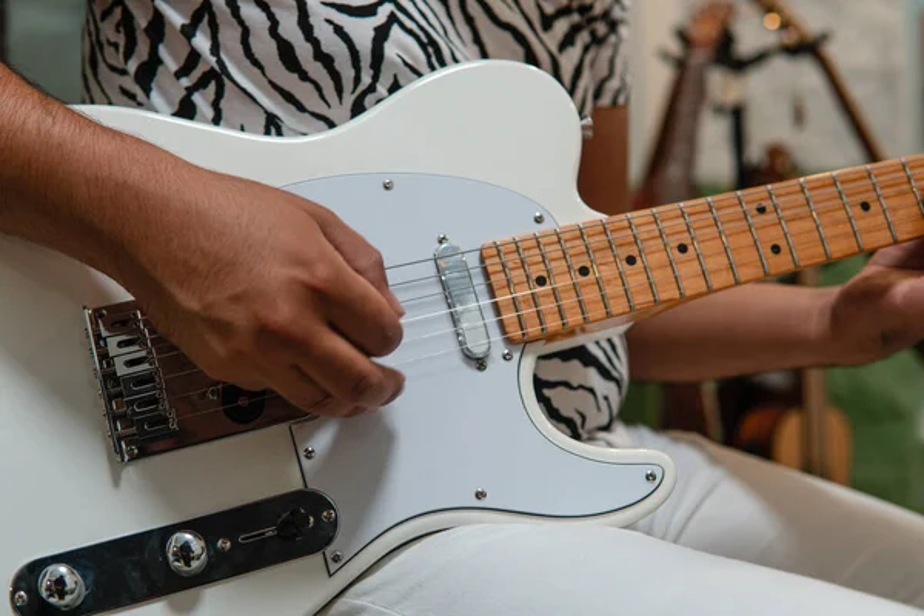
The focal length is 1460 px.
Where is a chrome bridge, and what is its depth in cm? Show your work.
Position in the image: (165, 390)
Edge pixels: (90, 350), (304, 418)
Size in pixels = √((304 − 90)² + (418 − 350)²) = 225 px
Physical size ≈ 10.9 cm
Depth = focal length × physical size / size in pixels = 1460 × 10.9 / 225 = 70.7 cm
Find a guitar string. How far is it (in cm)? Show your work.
Position in the image: (649, 231)
Edge pixels: (113, 318), (907, 194)
Size in pixels = √((907 − 113)² + (318 − 194)²) = 804 px
Physical size ≈ 42.7 cm
Depth = focal length × physical size / size in pixels = 1460 × 42.7 / 804 = 77.5 cm
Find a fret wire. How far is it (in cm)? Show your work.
Position in the image: (530, 284)
Edge pixels: (516, 237), (544, 333)
Size in pixels = √((544 − 516)² + (333 − 237)²) = 100 px
Physical size ≈ 5.1 cm
Depth = focal length × physical size / size in pixels = 1460 × 5.1 / 100 = 74.5 cm
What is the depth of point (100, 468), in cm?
70.1
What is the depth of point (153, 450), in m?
0.703
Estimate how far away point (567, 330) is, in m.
0.754
